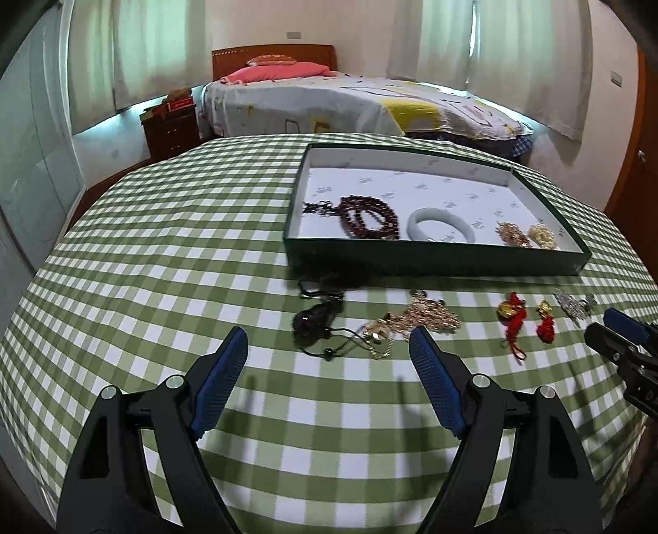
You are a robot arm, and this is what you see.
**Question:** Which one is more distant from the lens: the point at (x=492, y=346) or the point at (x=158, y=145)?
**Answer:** the point at (x=158, y=145)

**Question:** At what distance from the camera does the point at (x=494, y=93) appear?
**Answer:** around 44.9 inches

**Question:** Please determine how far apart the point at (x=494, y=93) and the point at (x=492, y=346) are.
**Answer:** around 73.5 inches

